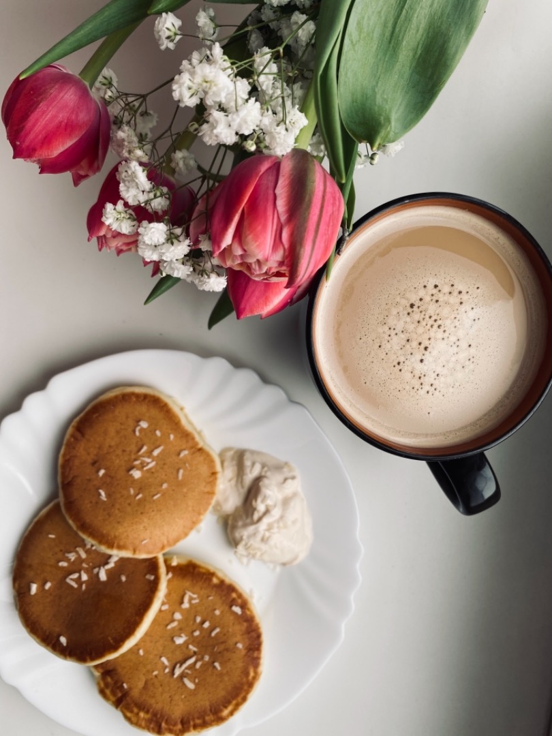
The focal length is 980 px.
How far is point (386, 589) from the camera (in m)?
0.566
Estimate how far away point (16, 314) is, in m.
0.534
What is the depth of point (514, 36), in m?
0.516
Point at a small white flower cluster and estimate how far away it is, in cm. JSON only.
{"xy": [241, 101], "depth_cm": 36.1}
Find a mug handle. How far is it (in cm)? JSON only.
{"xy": [467, 482], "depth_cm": 47.9}
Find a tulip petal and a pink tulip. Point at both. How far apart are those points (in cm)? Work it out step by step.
Tulip petal: at (307, 213), depth: about 34.7 cm
Pink tulip: at (272, 228), depth: about 34.8 cm
Difference across the image: about 1.4 cm
Depth difference = 34.8 - 34.7 = 0.1 cm
Total distance = sqrt(difference across the image^2 + depth difference^2) = sqrt(1.4^2 + 0.1^2) = 1.4 cm
